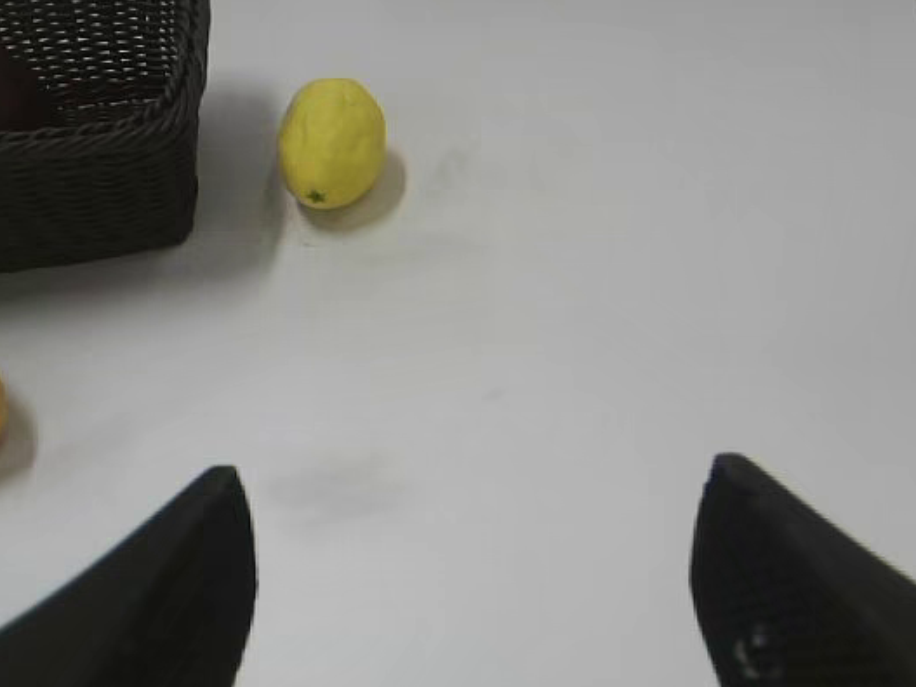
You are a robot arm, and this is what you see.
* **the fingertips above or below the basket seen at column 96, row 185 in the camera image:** below
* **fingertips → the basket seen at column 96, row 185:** 14.8in
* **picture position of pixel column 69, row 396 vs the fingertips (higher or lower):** higher
